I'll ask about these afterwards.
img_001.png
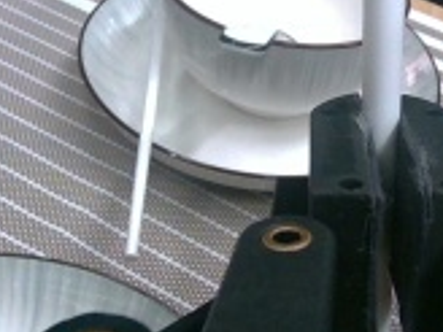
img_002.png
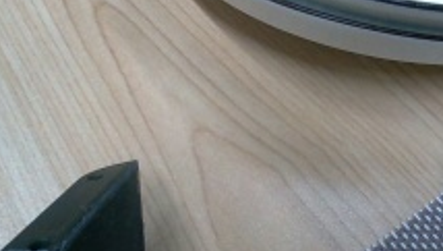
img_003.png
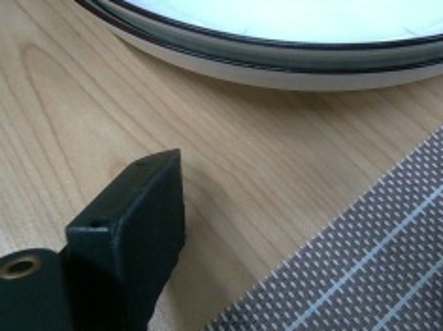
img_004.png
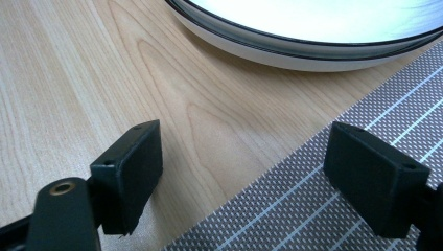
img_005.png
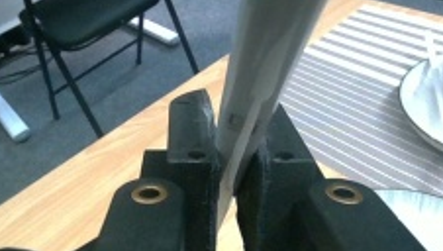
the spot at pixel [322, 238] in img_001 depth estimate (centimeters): 7.3
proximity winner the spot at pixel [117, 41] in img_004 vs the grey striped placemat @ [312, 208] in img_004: grey striped placemat @ [312, 208] in img_004
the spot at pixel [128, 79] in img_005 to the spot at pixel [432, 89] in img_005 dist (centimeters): 134.5
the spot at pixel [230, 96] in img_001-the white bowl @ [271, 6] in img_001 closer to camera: spot at pixel [230, 96] in img_001
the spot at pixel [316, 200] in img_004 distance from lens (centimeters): 9.7
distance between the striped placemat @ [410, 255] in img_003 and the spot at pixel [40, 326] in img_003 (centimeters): 8.1
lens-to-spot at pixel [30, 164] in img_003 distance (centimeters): 12.3
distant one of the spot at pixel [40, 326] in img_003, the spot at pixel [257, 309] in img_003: spot at pixel [257, 309] in img_003
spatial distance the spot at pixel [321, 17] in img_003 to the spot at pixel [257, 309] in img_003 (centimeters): 8.5
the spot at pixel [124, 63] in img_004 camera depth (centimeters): 13.3
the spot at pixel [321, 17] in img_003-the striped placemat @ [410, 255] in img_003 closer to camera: striped placemat @ [410, 255] in img_003
